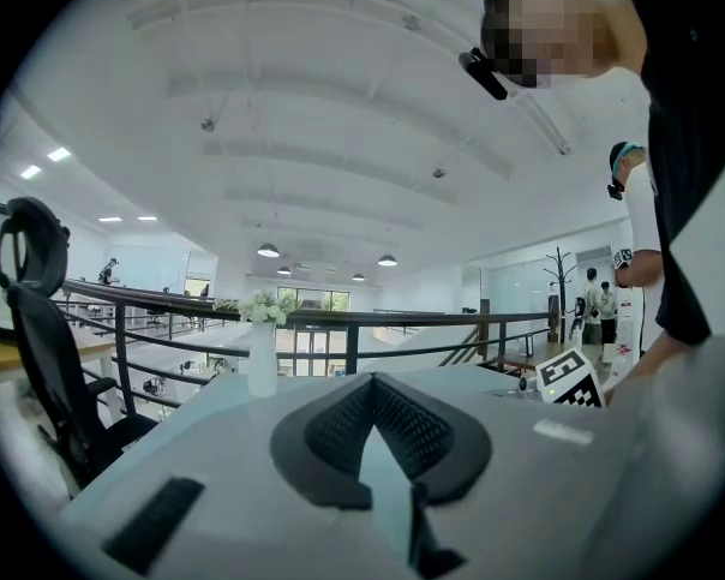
depth of the surface at (241, 156): 8.6 feet
the surface at (493, 299) z distance from camera: 15.1 feet
the surface at (295, 209) depth: 14.6 feet
depth at the surface at (333, 192): 13.0 feet
larger camera distance the surface at (384, 162) or the surface at (222, 338): The surface at (222, 338)
camera depth of the surface at (455, 175): 9.9 feet
